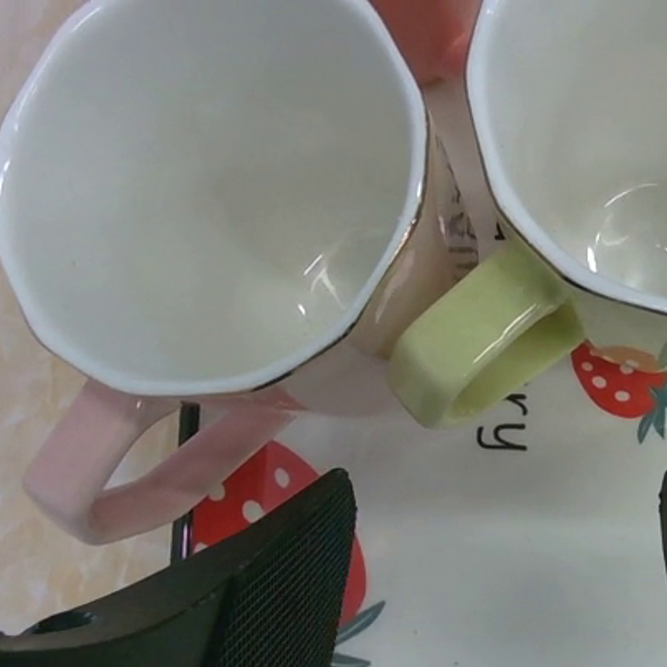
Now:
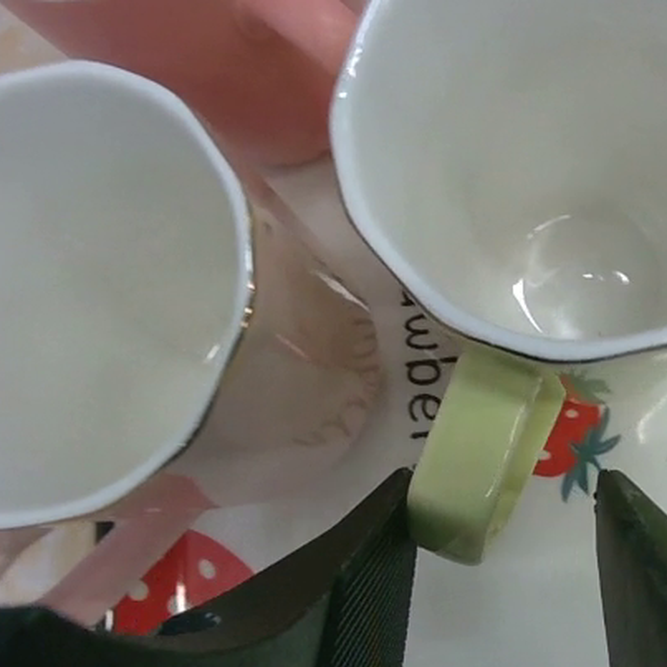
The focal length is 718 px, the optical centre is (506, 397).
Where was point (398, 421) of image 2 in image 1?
hidden
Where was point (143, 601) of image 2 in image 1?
[219, 502]
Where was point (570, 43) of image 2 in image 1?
out of view
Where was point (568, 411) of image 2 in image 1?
[653, 360]
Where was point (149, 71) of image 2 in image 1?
out of view
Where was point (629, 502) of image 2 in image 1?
on the gripper
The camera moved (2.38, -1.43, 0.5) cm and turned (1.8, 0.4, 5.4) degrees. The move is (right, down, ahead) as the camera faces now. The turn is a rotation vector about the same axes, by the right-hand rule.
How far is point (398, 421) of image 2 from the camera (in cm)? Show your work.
Match in image 1: hidden, so can't triangulate
Estimated depth ≈ 22.8 cm
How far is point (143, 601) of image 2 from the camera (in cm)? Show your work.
Match in image 1: (219, 502)
Lens distortion: small
Without the rotation = (219, 502) rotated by (-1.8, -0.4, -5.4) degrees = (224, 553)
Shift in x = 224 − 143 = 81 px
Pixels from centre = 224 − 506 = -282 px
Depth = (focal length × move right − pixels from centre × move ahead) / shift = (718 × 2.38 − (-282) × 0.5) / 81 = (1708.84 − (-141)) / 81 = 1849.84 / 81 = 22.8 cm
